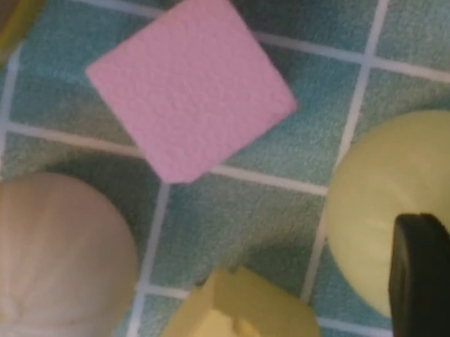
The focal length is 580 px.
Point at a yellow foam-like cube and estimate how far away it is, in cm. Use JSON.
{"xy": [238, 307], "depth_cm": 14.4}
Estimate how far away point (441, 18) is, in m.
0.16
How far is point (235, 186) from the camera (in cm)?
16.9
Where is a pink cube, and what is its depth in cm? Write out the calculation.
Location: (189, 83)
Edges: (129, 132), (257, 43)
Apparent size = sqrt((257 - 129)**2 + (132 - 43)**2) = 156 px
Real size ~ 3.5 cm
Distance from the camera = focal length * real size / apparent size = 580 * 3.5 / 156 = 13.0 cm
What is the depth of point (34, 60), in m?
0.16
